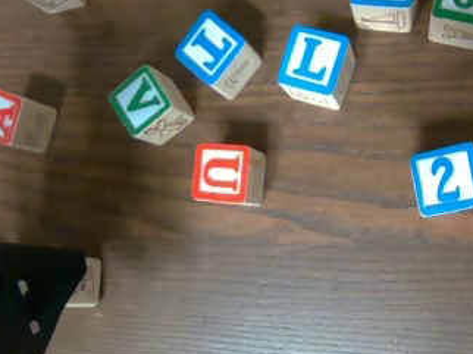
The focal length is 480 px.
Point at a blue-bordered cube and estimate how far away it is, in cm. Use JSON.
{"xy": [390, 16], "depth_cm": 23.7}
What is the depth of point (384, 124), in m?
0.258
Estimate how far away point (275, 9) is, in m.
0.270
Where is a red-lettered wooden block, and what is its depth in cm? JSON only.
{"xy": [229, 163], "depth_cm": 24.8}
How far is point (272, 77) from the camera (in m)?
0.272
